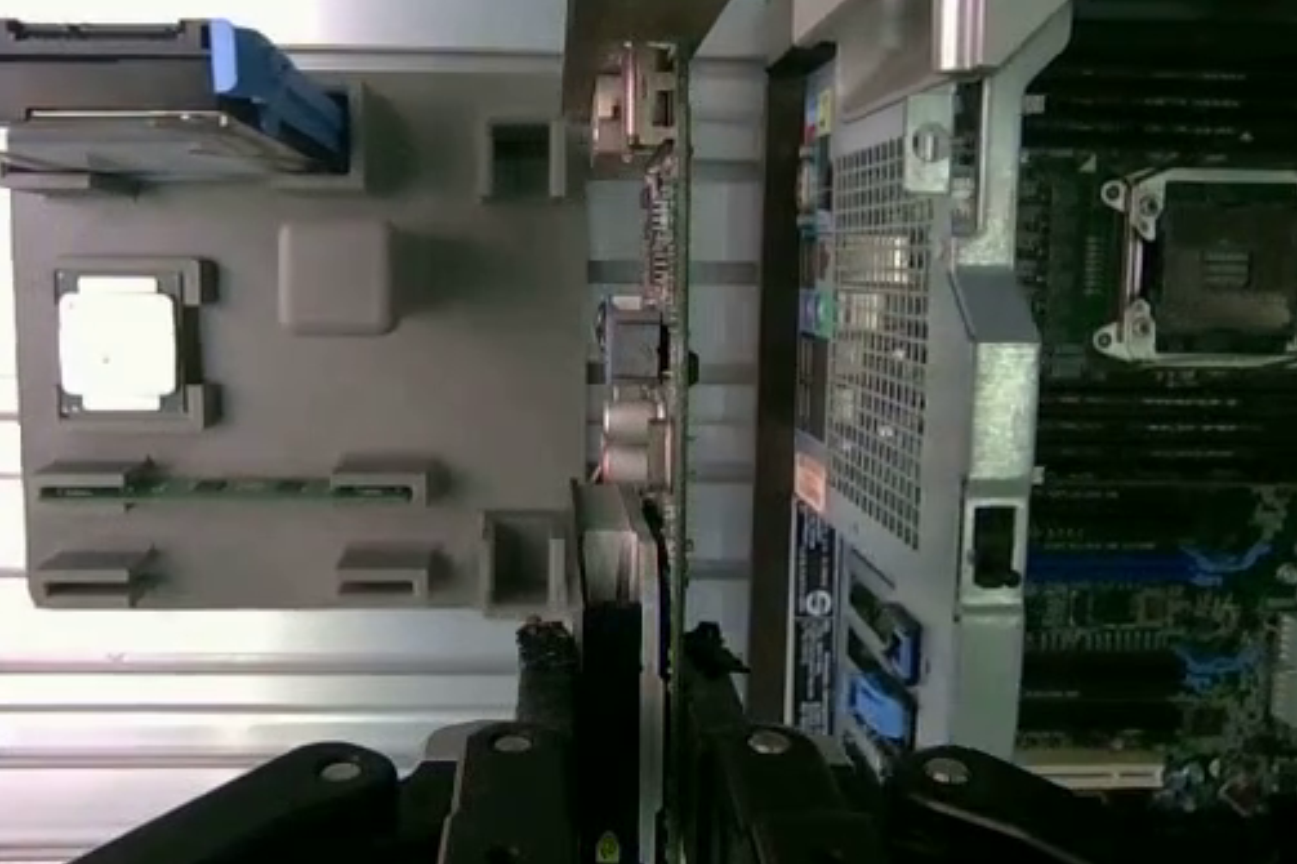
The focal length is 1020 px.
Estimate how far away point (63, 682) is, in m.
0.405
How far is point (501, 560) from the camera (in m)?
0.384
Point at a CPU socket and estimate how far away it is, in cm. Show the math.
Position in the image: (1228, 251)
Edges: (1224, 168), (1224, 364)
Size in pixels = 364 − 168 = 196 px
Real size ≈ 7.5 cm
Depth = focal length × real size ÷ size in pixels = 1020 × 7.5 ÷ 196 = 39.0 cm
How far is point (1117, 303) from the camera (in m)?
0.386
